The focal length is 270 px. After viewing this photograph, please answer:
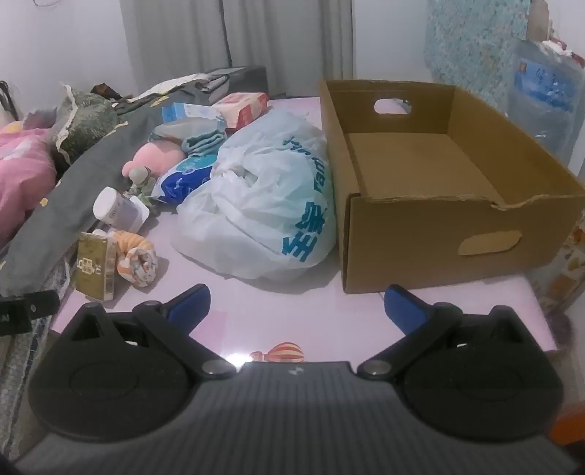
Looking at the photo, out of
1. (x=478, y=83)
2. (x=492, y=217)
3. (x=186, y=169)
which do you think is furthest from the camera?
(x=478, y=83)

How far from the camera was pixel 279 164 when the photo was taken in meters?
0.25

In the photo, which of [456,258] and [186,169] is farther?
[186,169]

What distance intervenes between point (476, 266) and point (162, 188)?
1.315ft

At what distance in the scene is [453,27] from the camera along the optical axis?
1.09 meters

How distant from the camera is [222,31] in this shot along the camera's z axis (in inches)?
76.29

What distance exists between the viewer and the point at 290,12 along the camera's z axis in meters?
1.75

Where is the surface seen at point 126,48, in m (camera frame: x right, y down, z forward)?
(-1.918, -2.029, 2.107)

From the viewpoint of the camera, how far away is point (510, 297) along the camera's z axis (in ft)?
0.74

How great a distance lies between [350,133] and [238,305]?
378mm

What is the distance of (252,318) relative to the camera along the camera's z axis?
24.6cm

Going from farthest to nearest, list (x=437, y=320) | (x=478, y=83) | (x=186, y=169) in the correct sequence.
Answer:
1. (x=478, y=83)
2. (x=186, y=169)
3. (x=437, y=320)

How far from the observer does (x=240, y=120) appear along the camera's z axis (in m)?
0.55

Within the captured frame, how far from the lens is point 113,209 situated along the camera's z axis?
30.0cm

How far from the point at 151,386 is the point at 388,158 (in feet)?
1.43

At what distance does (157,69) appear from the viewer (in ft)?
7.50

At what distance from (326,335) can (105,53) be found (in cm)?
346.0

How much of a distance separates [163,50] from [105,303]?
2.92 m

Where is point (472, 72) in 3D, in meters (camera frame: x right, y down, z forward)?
(0.929, -0.834, 1.056)

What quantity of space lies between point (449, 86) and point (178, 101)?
0.63m

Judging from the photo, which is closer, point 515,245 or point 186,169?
point 515,245

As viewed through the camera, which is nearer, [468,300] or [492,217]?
[492,217]

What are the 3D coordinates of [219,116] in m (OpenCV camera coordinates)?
(-0.163, -0.236, 0.519)
